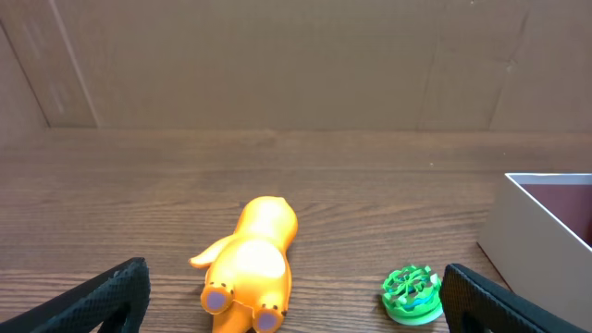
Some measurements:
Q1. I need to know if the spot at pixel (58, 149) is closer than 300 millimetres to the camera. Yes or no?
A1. no

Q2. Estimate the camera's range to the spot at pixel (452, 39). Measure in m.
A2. 0.519 metres

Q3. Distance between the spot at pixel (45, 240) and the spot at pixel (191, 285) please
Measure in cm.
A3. 19.4 centimetres

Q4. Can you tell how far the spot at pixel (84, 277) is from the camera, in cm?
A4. 29.1 centimetres

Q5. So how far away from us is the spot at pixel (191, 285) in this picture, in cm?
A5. 28.5 centimetres

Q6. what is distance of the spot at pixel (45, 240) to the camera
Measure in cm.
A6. 33.7 centimetres

